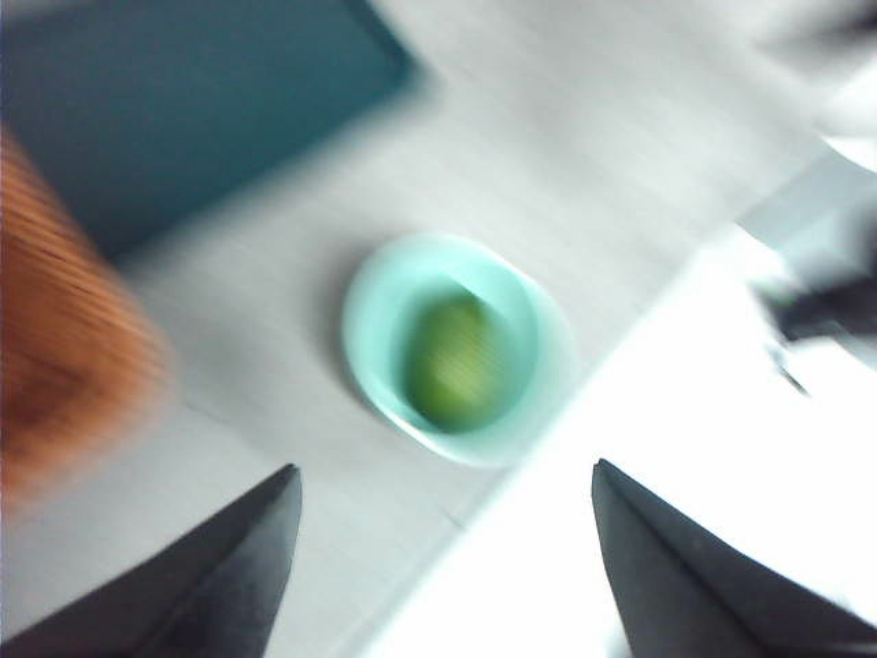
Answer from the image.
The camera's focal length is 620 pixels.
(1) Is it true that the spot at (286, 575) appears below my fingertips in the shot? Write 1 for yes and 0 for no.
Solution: 1
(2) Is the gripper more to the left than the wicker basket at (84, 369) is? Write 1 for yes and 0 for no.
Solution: 0
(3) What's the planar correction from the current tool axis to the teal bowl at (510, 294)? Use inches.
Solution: 1.5in to the right / 1.7in down
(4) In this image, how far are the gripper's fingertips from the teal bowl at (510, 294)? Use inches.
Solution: approx. 10.5in
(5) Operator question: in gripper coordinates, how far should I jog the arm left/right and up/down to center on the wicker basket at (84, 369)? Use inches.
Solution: 6.7in to the left / 1.9in down
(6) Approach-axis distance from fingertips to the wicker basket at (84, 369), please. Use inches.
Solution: approx. 6.4in
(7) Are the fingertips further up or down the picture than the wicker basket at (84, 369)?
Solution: down
